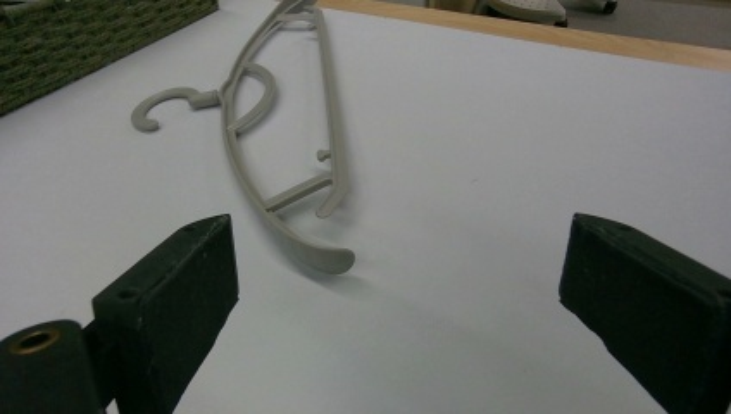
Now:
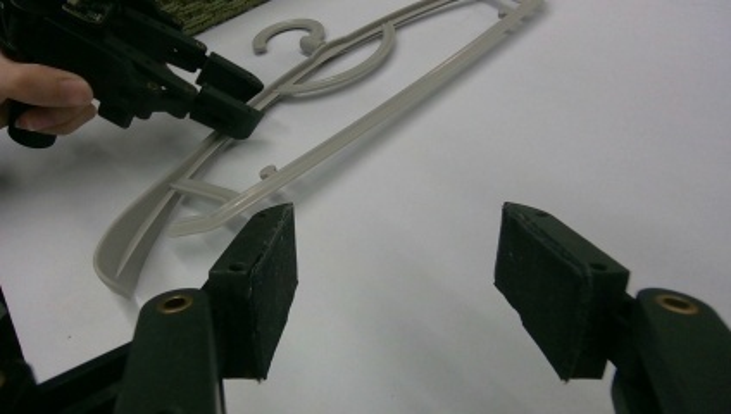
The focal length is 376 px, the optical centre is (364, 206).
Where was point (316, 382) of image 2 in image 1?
hidden
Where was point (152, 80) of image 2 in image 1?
moved
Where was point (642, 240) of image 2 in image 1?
[405, 205]
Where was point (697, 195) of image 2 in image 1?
[442, 170]
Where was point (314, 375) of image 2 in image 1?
hidden
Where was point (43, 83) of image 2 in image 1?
out of view
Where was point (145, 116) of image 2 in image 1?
moved
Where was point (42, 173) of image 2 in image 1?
out of view
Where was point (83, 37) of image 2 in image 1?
out of view
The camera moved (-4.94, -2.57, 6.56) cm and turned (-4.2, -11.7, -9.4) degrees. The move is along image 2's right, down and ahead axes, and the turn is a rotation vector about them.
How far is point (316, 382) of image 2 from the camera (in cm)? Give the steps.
Match in image 1: hidden, so can't triangulate
Depth ≈ 14.9 cm
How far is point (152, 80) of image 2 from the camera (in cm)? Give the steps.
Match in image 1: it moved, so can't triangulate
Depth ≈ 20.3 cm
